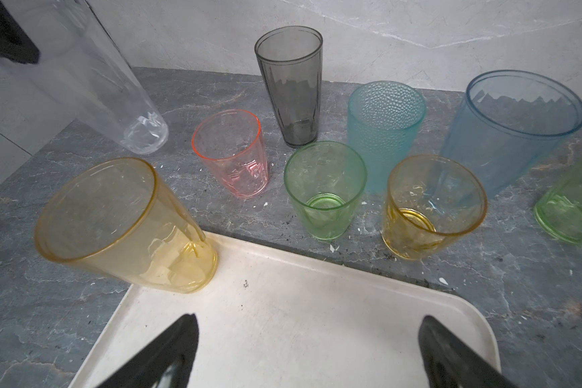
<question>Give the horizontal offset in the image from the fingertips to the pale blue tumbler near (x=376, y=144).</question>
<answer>Right by 2.6 inches.</answer>
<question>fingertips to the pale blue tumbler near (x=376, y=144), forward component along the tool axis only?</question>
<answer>6.7 inches.</answer>
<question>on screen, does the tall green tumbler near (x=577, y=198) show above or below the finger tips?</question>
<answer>Above.</answer>
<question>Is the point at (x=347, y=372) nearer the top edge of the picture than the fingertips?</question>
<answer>No.</answer>
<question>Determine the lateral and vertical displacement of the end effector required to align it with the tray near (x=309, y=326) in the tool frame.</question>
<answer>Left by 0.1 inches, then down by 5.1 inches.</answer>
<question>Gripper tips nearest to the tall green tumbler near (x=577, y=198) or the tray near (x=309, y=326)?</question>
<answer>The tray.</answer>
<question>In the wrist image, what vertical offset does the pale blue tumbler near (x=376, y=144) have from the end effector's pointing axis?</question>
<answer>Up by 1.1 inches.</answer>
